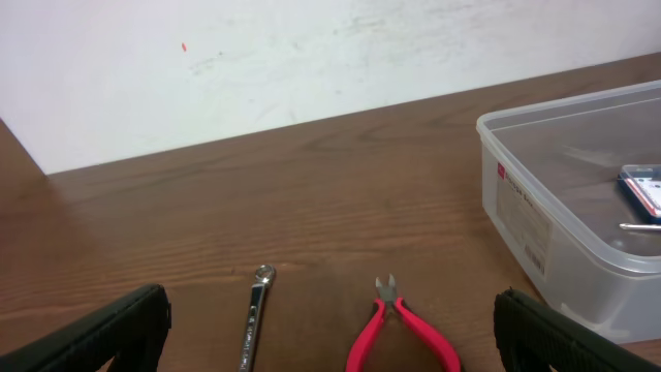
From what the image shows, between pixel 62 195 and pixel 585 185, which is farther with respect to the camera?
pixel 62 195

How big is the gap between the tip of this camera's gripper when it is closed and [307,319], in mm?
205

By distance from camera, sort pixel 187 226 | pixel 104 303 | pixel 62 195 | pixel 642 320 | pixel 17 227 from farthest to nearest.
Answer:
pixel 62 195
pixel 17 227
pixel 187 226
pixel 104 303
pixel 642 320

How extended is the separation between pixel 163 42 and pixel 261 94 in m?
0.173

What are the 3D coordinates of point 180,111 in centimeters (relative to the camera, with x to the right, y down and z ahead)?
(-27.5, -13.7, 60.2)

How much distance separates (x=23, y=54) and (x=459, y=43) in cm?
71.7

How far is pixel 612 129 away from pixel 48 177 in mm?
888

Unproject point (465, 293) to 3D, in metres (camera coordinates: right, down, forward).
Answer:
(0.110, 0.088, 0.276)

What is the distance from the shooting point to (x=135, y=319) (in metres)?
0.080

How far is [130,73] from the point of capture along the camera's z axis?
563 mm

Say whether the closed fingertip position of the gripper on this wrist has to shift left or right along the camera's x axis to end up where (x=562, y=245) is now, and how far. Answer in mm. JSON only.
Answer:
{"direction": "right", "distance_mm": 144}

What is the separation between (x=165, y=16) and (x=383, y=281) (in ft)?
1.689

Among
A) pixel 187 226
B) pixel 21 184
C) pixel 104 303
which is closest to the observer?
pixel 104 303

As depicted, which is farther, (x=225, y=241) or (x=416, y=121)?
(x=416, y=121)

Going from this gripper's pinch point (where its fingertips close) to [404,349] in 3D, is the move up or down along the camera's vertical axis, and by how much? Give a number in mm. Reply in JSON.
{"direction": "down", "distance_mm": 87}

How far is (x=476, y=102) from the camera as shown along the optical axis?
564 millimetres

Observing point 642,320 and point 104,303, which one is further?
point 104,303

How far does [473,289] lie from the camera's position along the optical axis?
277mm

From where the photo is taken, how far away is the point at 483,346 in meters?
0.238

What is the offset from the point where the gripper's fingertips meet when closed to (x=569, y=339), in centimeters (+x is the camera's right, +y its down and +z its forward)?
(4.8, -0.4, -3.0)

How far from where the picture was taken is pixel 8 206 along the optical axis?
568 mm

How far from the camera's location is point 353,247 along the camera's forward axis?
0.343 m

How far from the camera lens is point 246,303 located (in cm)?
30.9

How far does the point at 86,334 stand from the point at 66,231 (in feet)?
1.694

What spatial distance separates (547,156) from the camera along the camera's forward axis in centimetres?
33.6

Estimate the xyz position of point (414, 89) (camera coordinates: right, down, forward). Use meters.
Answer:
(0.148, -0.176, 0.605)

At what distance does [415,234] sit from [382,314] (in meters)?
0.101
